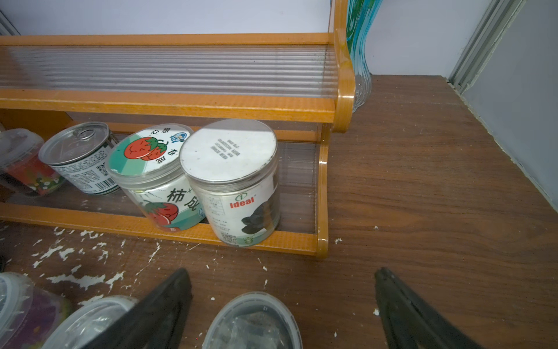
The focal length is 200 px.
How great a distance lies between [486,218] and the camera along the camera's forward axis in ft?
0.822

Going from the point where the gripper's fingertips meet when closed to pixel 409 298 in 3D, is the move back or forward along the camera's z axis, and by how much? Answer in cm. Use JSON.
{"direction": "back", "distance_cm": 2.2}

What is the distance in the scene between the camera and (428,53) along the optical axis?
0.470 meters

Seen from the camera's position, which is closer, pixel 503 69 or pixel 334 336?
pixel 334 336

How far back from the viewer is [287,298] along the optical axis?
0.671 feet

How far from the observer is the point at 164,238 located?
0.749ft

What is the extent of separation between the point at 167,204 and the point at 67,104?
0.350ft

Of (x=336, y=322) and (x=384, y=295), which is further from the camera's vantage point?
(x=336, y=322)

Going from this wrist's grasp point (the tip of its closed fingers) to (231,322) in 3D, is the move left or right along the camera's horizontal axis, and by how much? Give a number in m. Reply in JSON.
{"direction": "left", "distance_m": 0.036}

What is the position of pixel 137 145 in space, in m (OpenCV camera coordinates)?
(-0.145, -0.023, 0.198)

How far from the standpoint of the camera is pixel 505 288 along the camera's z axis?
0.203 m

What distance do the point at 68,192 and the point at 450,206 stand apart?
544 mm

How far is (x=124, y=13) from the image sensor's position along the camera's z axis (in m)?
0.489

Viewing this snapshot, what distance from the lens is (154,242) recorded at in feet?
0.805

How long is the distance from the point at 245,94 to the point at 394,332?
6.39 inches

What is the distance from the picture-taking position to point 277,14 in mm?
443

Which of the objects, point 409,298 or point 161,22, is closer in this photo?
point 409,298

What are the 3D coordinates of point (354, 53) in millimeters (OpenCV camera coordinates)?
(124, -179, 322)

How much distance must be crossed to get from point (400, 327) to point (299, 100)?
0.130 m

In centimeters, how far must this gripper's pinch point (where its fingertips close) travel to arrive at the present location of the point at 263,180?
8.2

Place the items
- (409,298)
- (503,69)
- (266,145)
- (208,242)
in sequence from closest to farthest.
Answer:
1. (409,298)
2. (266,145)
3. (208,242)
4. (503,69)

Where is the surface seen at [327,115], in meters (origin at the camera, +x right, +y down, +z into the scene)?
(0.033, -0.036, 0.136)

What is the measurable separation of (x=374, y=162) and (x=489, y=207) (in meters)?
0.151

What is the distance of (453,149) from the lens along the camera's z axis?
328 millimetres

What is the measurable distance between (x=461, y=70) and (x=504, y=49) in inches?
3.01

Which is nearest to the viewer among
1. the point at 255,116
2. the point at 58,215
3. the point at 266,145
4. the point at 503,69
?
the point at 255,116

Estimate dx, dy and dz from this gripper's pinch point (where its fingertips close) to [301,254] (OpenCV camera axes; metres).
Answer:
(0.025, 0.042, 0.136)
